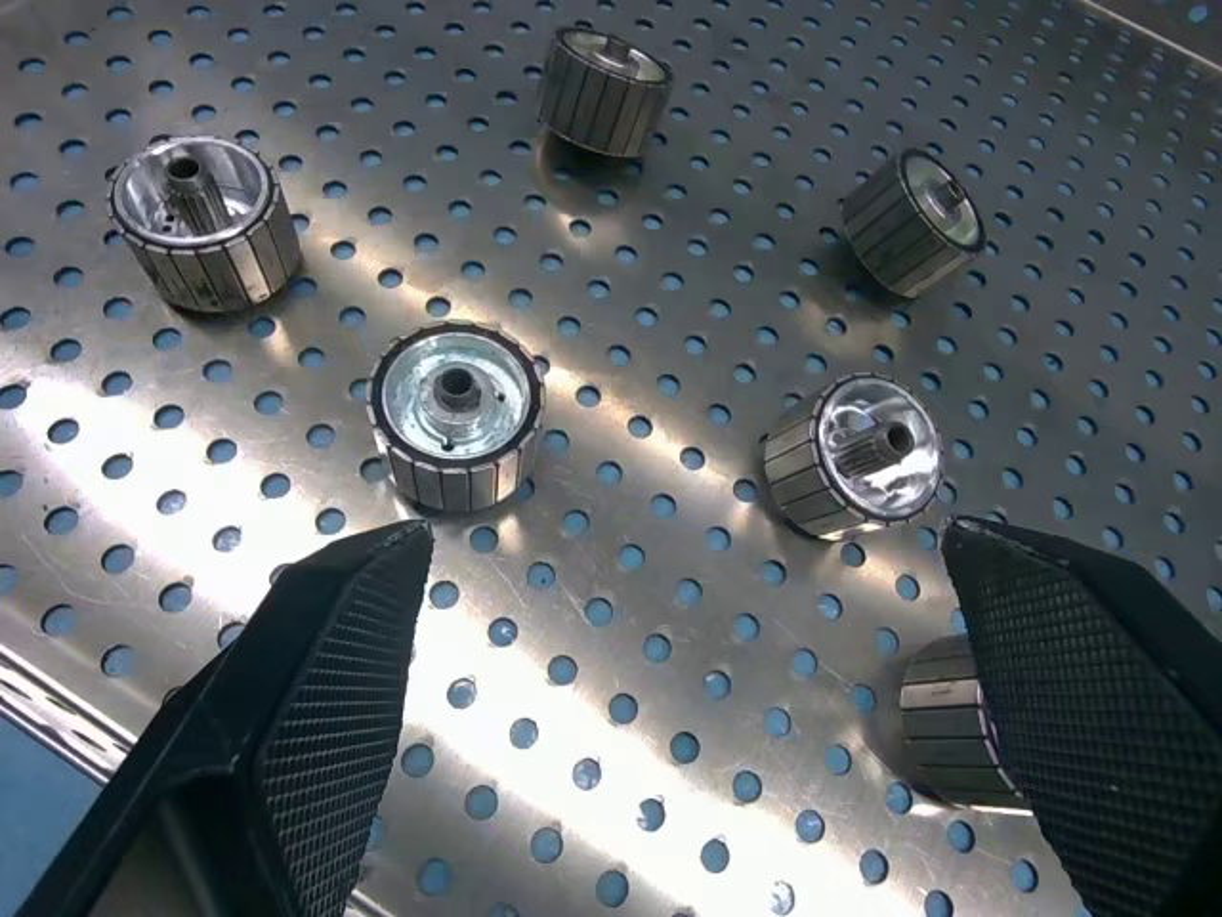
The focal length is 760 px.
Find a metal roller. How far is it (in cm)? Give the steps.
Pixel: (197, 205)
Edges: (141, 265), (276, 179)
Size in pixels = √((276 - 141)² + (265 - 179)²) = 160 px
True size ≈ 3.7 cm
Depth = focal length × true size / size in pixels = 760 × 3.7 / 160 = 17.6 cm
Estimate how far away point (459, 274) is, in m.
0.216
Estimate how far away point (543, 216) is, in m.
0.230
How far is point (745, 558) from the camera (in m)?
0.196
